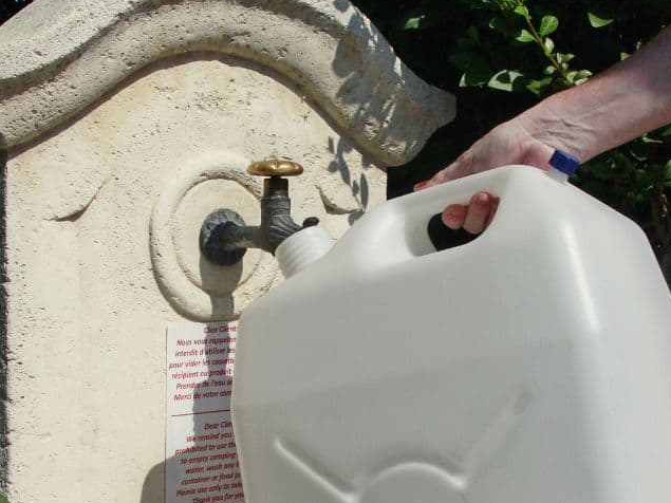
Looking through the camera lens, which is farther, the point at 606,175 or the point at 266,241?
the point at 606,175

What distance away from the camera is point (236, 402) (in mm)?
1278

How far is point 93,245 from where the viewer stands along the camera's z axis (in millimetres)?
1356

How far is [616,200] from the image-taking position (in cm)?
211

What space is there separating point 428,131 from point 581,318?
84cm

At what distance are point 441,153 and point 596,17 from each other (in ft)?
1.56

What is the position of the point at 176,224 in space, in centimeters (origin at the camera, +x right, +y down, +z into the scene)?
(-24, -4, 145)

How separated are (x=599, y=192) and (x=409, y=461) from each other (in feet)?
3.78

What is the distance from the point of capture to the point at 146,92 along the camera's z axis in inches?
56.2

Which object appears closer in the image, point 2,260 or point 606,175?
point 2,260

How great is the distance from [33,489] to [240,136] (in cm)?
62

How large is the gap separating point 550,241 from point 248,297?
25.9 inches

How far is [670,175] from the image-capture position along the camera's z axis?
76.5 inches

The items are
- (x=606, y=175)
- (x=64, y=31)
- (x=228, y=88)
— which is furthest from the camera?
(x=606, y=175)

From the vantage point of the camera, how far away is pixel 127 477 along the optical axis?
140cm

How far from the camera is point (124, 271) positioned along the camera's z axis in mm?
1391

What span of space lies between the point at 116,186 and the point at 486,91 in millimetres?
1035

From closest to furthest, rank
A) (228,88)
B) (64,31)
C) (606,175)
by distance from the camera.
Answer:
1. (64,31)
2. (228,88)
3. (606,175)

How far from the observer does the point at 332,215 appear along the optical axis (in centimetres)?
171

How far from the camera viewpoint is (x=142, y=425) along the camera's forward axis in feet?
4.64

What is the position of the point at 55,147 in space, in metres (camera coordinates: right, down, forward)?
(-0.38, -0.14, 1.32)

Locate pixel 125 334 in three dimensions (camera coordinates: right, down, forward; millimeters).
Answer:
(-305, 120, 1393)

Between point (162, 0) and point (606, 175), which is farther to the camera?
point (606, 175)
